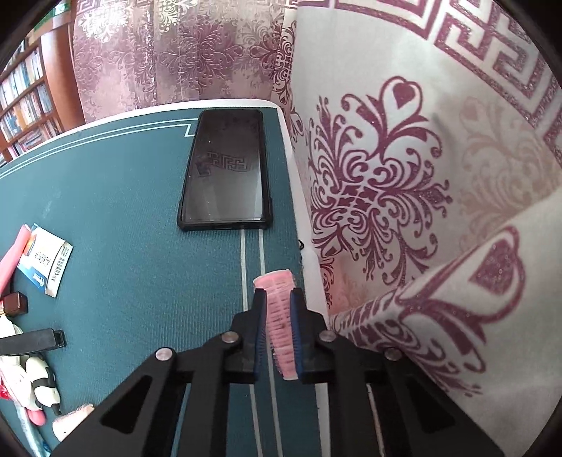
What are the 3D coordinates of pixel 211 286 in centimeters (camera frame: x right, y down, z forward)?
(-4.8, 3.4, 15.1)

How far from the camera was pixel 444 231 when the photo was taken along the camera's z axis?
0.239 ft

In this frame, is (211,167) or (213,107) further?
(213,107)

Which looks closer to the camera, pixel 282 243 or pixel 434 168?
pixel 434 168

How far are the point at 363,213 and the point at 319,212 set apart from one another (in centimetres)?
3.1

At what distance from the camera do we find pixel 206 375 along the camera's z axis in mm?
56

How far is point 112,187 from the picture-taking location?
6.75 inches

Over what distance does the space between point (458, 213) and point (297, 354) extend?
86 millimetres

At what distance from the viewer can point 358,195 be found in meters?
0.12

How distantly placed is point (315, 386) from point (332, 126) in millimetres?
168

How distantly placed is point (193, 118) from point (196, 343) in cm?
25.1

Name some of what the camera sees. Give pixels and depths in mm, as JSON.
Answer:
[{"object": "pink bristly plastic hair roller", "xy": [279, 323], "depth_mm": 121}]

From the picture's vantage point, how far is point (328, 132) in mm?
101

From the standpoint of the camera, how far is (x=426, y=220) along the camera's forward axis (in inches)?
3.30

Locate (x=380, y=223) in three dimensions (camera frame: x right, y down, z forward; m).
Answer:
(0.061, -0.010, 0.117)

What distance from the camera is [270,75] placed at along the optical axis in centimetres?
24.6

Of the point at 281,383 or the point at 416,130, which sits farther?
the point at 281,383

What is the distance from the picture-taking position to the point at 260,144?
209mm
